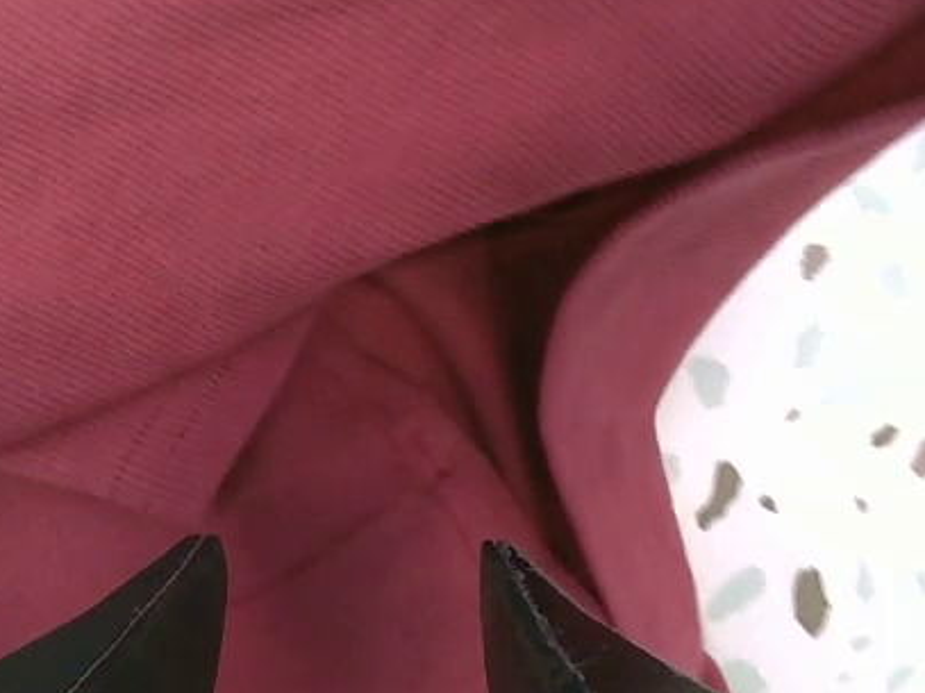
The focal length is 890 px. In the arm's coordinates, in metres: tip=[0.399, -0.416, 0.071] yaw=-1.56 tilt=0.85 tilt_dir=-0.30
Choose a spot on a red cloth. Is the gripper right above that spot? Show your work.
Red cloth: at (82, 266)
Going straight down, the gripper lands at: (304, 526)
Error right in the picture ≈ -0.042 m
Error up in the picture ≈ 0.047 m
Picture right, in the arm's axes = (cos(yaw), sin(yaw)) = (cos(-1.56), sin(-1.56)) = (0.011, -1.000)
Picture up, in the arm's axes = (-sin(yaw), cos(yaw)) = (1.000, 0.011)
Move = error right * picture right + error up * picture up = -0.042 * (0.011, -1.000) + 0.047 * (1.000, 0.011) = (0.047, 0.043) m
Goal = tip + move = (0.399, -0.416) + (0.047, 0.043) = (0.446, -0.373) m
Distance to move = sqrt(0.047^2 + 0.043^2) = 0.064 m
Lined up (within 0.02 m)? 0.064 >= 0.02, so no
